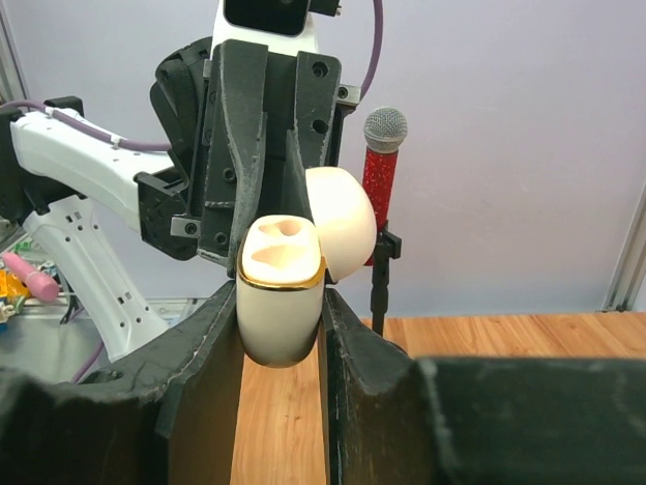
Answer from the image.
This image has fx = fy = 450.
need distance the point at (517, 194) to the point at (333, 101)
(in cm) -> 65.2 centimetres
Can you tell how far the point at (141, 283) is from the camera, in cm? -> 82.4 centimetres
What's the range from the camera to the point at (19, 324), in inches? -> 30.3 inches
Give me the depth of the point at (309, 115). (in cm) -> 19.2 centimetres
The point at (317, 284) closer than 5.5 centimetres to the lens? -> no
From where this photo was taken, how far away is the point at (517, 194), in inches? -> 30.2 inches
